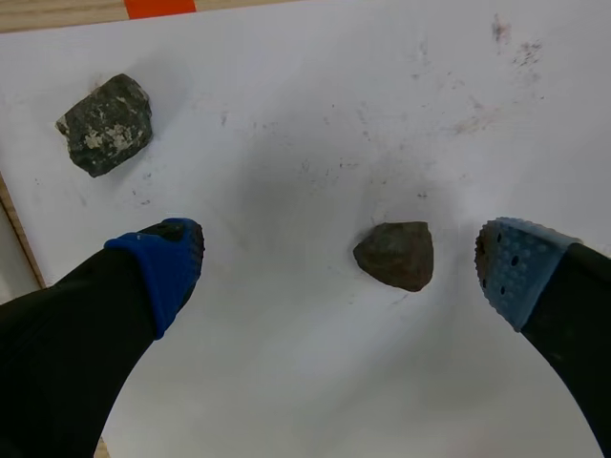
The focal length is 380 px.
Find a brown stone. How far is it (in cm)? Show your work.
Position in the image: (393, 256)
Endpoints: (354, 256), (432, 256)
Apparent size = 432 - 354 = 78 px
Real size ≈ 2.5 cm
Depth = focal length × real size / apparent size = 380 × 2.5 / 78 = 12.2 cm
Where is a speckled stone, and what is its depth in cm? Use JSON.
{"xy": [106, 125], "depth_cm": 10.3}
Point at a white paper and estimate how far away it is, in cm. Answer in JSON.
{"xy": [315, 383], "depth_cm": 16.0}
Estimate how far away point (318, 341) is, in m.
0.151
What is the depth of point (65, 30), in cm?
11.1
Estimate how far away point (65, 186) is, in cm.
13.1
